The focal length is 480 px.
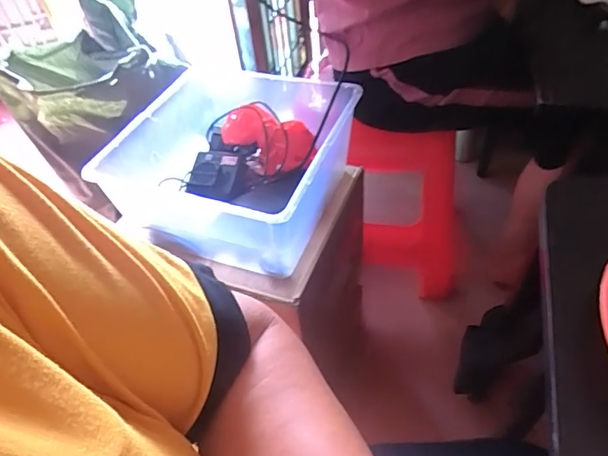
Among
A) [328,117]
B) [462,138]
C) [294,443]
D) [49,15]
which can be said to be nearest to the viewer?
[294,443]

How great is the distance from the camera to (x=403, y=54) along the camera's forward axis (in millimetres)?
777

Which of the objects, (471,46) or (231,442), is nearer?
(231,442)

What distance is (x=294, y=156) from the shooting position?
2.503 ft

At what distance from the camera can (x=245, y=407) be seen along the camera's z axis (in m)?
0.257

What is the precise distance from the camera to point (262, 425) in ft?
0.812

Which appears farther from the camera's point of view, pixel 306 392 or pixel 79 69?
pixel 79 69

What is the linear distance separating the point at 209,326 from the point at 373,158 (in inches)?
35.62

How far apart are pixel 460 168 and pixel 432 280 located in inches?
20.54

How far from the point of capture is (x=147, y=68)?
1.025 m

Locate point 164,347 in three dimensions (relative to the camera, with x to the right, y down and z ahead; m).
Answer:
(-0.066, 0.057, 0.227)

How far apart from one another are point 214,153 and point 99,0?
580 mm

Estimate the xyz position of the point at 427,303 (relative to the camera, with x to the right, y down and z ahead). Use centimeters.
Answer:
(31.7, 19.4, 123.3)

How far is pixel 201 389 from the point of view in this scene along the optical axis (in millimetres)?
248

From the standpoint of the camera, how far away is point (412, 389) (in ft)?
3.550

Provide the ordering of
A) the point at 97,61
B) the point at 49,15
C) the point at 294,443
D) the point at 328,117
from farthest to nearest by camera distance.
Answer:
the point at 49,15 > the point at 97,61 > the point at 328,117 > the point at 294,443

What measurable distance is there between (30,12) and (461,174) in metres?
1.682

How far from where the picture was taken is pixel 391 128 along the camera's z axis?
871 millimetres

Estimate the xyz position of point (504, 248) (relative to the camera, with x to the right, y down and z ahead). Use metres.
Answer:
(0.470, 0.047, 1.122)

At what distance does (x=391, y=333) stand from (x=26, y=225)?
998 mm

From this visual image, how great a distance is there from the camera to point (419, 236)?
3.672ft

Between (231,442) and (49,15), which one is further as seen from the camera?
(49,15)

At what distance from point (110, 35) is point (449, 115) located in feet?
2.601
